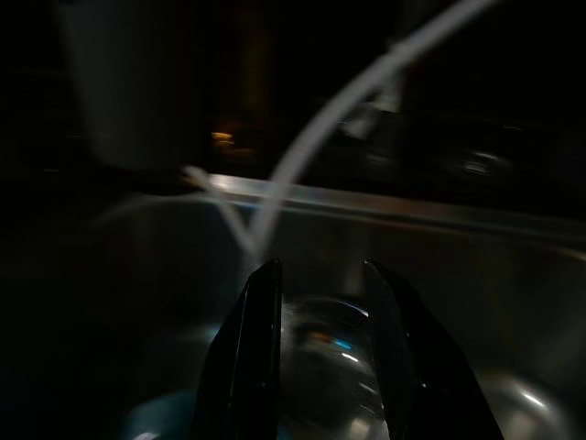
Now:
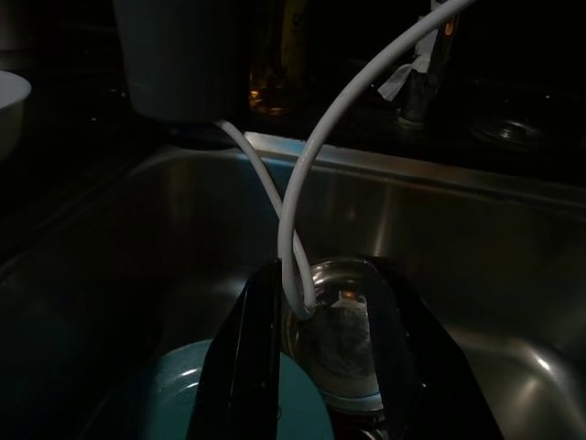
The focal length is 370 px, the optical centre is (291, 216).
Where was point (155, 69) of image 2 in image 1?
[114, 116]
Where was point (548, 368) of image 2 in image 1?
[535, 402]
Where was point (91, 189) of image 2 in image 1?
[44, 248]
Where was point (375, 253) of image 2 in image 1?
[350, 292]
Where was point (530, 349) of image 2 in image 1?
[515, 383]
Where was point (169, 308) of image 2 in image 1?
[139, 363]
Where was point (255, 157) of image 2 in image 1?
[223, 200]
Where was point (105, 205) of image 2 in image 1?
[61, 264]
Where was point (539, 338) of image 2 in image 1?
[524, 371]
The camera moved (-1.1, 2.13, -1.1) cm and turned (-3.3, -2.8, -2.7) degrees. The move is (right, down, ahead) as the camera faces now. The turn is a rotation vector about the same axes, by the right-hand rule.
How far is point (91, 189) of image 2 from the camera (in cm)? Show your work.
Match in image 1: (44, 248)
Lens distortion: small
With the camera's turn undone = (44, 248) rotated by (3.3, 2.8, 2.7) degrees = (69, 215)
Disparity in y = 215 − 189 = 26 px
Pixels from centre = 215 − 216 = -1 px
Depth = (focal length × move down − pixels from centre × move ahead) ÷ disparity = (370 × 2.13 − (-1) × (-1.1)) ÷ 26 = (788.1 − 1.1) ÷ 26 = 787 ÷ 26 = 30.3 cm
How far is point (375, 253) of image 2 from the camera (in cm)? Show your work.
Match in image 1: (350, 292)
Lens distortion: small
With the camera's turn undone = (350, 292) rotated by (3.3, 2.8, 2.7) degrees = (365, 274)
Disparity in y = 274 − 253 = 21 px
Pixels from centre = 274 − 216 = 58 px
Depth = (focal length × move down − pixels from centre × move ahead) ÷ disparity = (370 × 2.13 − 58 × (-1.1)) ÷ 21 = (788.1 − (-63.8)) ÷ 21 = 851.9 ÷ 21 = 40.6 cm
